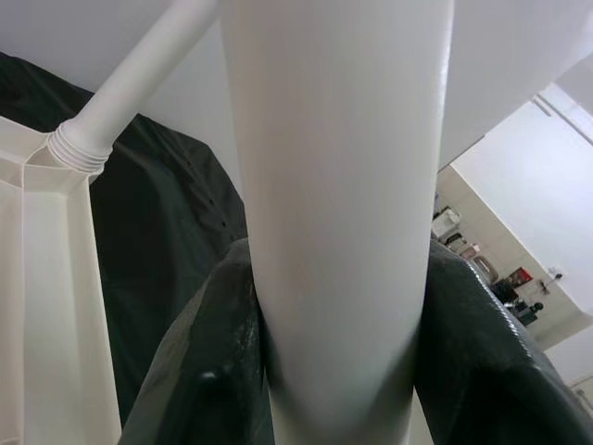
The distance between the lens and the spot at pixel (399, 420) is 7.4 cm.
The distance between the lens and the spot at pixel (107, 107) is 31.7 cm.
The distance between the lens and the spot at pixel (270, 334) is 6.8 cm.
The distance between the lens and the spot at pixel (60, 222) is 31.3 cm.
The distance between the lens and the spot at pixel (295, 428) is 7.4 cm.
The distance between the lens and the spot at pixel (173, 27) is 29.3 cm.
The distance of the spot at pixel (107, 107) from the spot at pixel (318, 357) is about 32.5 cm.
